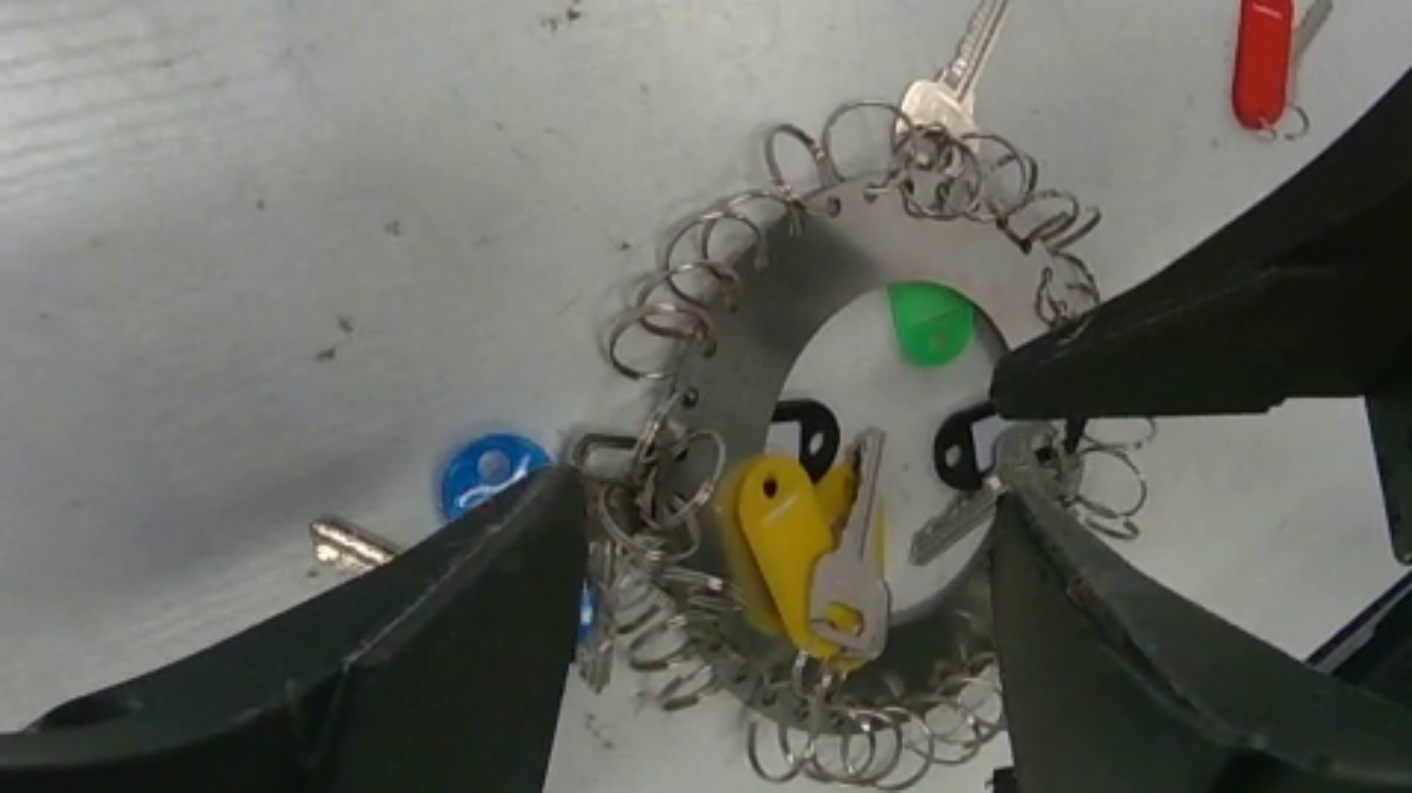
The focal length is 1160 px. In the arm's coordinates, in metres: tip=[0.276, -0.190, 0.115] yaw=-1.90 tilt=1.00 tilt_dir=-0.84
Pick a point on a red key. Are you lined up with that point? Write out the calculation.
Red key: at (1263, 45)
Going straight down, the gripper lands at: (502, 426)
Error right in the image ≈ 0.241 m
Error up in the image ≈ 0.104 m
Image right, in the arm's axes = (cos(yaw), sin(yaw)) = (cos(-1.90), sin(-1.90)) = (-0.323, -0.946)
Image up, in the arm's axes = (-sin(yaw), cos(yaw)) = (0.946, -0.323)
Move = error right · image right + error up · image up = 0.241 · (-0.323, -0.946) + 0.104 · (0.946, -0.323) = (0.021, -0.262) m
Target = tip + move = (0.276, -0.190) + (0.021, -0.262) = (0.297, -0.452) m
Distance to move = √(0.021² + (-0.262)²) = 0.263 m
Lined up (within 0.02 m)? 0.263 ≥ 0.02, so no
